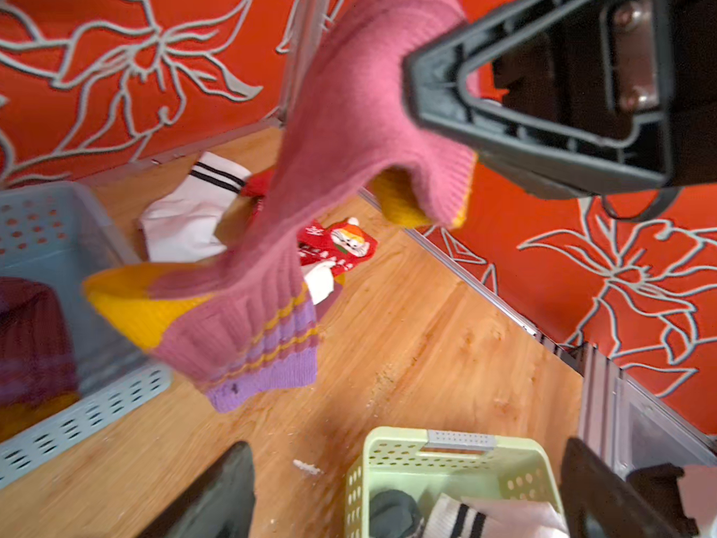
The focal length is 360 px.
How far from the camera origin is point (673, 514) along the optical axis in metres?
0.340

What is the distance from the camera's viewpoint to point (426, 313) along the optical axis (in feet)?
1.812

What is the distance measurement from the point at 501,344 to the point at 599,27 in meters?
0.527

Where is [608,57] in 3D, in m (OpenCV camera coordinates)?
(0.075, -0.059, 0.096)

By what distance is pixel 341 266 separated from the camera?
52.3cm

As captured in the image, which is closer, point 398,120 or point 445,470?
point 398,120

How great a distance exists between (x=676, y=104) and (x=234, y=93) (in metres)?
0.658

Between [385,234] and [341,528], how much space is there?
40.0 cm

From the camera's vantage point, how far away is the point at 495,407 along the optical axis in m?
0.490

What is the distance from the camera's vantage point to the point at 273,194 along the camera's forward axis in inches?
3.48

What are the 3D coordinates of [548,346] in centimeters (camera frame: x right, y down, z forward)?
(34.8, 13.2, 62.1)

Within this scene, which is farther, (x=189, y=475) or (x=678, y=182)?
(x=189, y=475)

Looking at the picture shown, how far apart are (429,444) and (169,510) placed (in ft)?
1.024

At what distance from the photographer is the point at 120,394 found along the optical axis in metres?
0.324

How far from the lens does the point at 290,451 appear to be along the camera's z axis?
1.263 ft

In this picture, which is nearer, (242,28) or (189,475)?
(189,475)

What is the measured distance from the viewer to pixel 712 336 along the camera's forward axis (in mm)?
509
